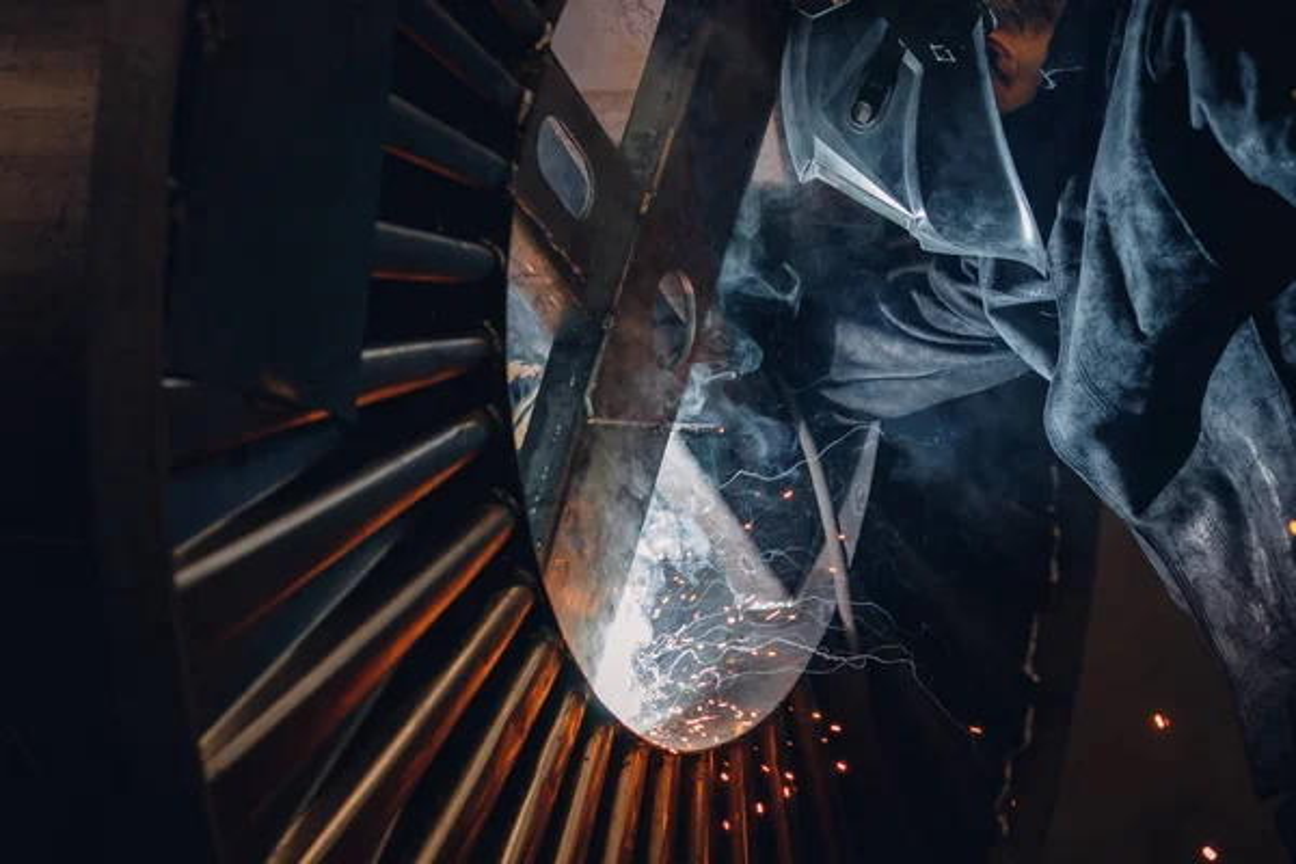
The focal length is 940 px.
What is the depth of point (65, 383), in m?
0.85
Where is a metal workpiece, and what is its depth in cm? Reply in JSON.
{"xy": [338, 670], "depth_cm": 88.5}
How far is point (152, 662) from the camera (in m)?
0.70
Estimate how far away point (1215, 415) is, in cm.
107.8
